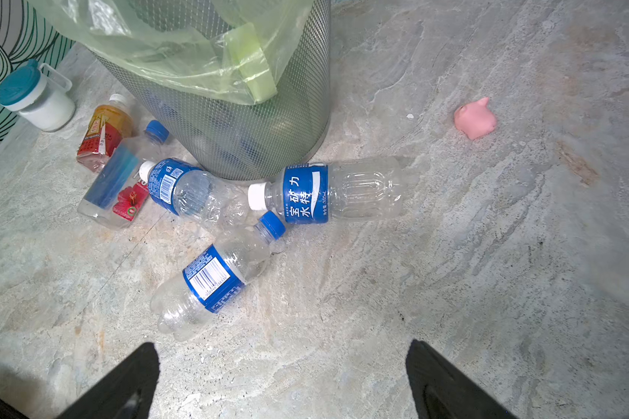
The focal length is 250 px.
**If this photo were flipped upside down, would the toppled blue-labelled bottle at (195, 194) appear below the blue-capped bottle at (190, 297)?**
yes

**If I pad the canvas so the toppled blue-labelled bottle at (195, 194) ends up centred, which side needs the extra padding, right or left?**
left

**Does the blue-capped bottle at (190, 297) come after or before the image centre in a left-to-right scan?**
before

